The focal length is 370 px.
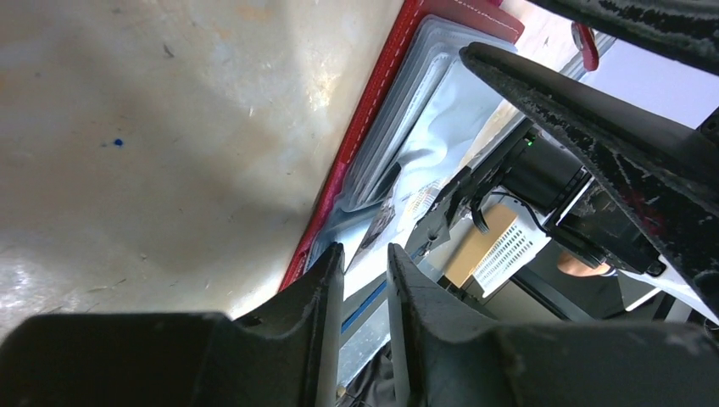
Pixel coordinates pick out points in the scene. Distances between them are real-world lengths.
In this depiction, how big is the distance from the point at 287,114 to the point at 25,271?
0.184 feet

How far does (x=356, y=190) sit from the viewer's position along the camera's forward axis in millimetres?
125

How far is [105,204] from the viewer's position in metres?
0.063

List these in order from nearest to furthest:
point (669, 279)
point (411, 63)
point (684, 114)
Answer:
point (411, 63) < point (669, 279) < point (684, 114)

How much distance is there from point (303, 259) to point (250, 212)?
0.050 metres

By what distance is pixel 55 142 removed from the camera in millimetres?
51

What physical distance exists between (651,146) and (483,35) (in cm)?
6.4

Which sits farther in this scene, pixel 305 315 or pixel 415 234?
pixel 415 234

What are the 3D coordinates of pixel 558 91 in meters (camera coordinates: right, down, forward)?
(0.047, -0.027, 0.088)

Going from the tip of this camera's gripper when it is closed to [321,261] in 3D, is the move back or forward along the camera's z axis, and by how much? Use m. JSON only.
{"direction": "back", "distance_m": 0.029}

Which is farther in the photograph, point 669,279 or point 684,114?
point 684,114

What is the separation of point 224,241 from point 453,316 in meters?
0.062

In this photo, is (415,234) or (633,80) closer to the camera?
(415,234)

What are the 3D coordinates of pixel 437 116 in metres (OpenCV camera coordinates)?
(0.024, -0.030, 0.125)

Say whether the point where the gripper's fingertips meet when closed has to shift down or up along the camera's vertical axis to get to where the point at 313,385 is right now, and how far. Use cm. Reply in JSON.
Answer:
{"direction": "down", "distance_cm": 2.5}

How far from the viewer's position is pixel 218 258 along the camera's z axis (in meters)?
0.103

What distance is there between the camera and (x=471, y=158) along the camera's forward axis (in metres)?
0.283

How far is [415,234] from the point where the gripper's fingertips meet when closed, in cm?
15.2

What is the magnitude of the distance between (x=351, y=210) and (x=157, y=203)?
0.071m

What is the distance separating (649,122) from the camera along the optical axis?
96 millimetres

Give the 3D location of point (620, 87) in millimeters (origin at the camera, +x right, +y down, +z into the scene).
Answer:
(393, -179, 559)

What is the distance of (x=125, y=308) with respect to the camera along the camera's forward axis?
86 millimetres

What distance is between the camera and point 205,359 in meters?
0.037

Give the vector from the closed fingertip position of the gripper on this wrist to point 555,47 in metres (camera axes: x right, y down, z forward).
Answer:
(0.132, -0.128, 0.103)

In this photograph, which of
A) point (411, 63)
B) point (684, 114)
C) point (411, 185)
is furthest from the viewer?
point (684, 114)

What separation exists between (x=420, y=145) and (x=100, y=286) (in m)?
0.099

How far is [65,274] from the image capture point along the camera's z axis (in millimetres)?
67
